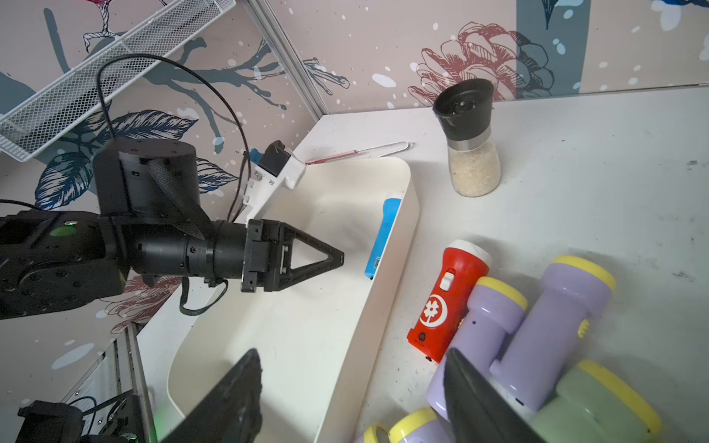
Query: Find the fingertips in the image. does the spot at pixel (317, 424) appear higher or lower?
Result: lower
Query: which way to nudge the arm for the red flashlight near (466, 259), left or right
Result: right
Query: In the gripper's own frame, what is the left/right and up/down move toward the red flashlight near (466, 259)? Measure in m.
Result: right: 0.117 and down: 0.062
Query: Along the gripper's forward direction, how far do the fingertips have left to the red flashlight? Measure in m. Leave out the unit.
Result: 0.152
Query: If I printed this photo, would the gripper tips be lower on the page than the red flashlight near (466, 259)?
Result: yes
